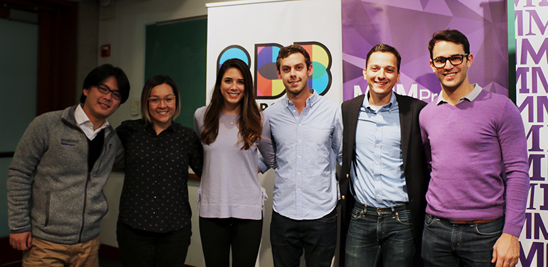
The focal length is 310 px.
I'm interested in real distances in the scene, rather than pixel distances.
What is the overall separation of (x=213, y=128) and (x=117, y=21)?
2.77m

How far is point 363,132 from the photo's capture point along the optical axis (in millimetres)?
1824

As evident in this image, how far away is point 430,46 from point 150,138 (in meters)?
1.66

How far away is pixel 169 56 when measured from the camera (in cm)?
350

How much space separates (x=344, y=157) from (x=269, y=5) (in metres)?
1.43

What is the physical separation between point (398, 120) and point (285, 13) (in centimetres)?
130

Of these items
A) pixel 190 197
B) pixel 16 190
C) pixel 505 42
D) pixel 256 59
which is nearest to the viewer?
pixel 16 190

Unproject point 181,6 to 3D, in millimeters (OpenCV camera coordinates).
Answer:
(-1001, -1377, 3400)

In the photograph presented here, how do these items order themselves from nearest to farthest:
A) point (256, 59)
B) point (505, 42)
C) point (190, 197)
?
point (505, 42)
point (256, 59)
point (190, 197)

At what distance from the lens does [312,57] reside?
2438 mm

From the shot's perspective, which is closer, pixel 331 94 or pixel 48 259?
pixel 48 259

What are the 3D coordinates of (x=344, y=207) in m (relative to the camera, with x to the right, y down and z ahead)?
(0.42, 0.44, 1.88)

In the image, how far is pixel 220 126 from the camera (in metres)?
1.89

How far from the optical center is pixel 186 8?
3373mm

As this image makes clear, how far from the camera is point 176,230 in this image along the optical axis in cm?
176

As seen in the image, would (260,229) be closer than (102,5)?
Yes

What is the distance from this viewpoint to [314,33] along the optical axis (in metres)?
2.44

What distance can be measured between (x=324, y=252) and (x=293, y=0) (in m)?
1.87

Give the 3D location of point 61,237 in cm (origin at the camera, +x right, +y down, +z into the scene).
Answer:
(-111, 54, 165)

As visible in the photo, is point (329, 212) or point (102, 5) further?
point (102, 5)

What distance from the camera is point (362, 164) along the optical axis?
5.96 feet

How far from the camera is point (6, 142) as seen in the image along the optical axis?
336 cm

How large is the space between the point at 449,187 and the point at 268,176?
1385 mm
